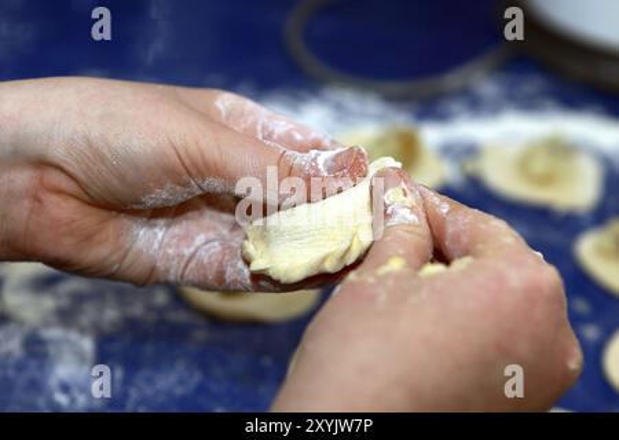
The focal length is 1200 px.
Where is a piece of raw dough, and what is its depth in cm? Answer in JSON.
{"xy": [314, 234], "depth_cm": 39.7}
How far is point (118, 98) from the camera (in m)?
0.409
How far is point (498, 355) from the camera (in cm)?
33.0
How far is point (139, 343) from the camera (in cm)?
51.3
